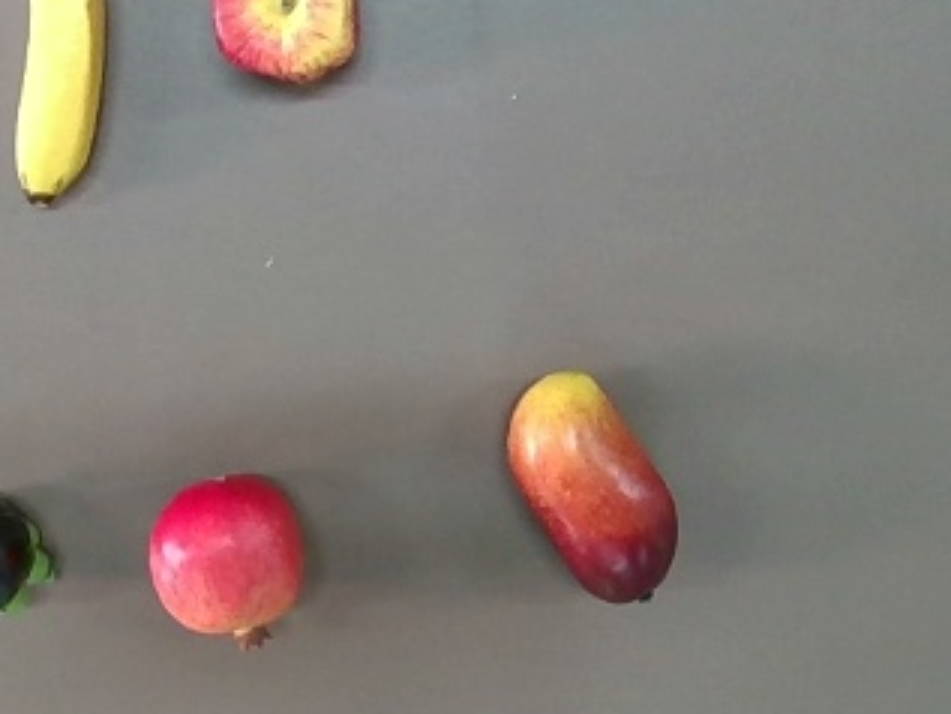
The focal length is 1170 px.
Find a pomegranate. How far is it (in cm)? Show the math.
Position in the image: (229, 547)
Endpoints: (226, 475), (226, 631)
Span in pixels = 631 − 475 = 156 px
True span ≈ 7.6 cm
Depth = focal length × true span / span in pixels = 1170 × 7.6 / 156 = 57.0 cm
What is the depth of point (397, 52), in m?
0.57
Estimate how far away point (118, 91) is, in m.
0.58
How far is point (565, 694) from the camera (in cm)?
62.7
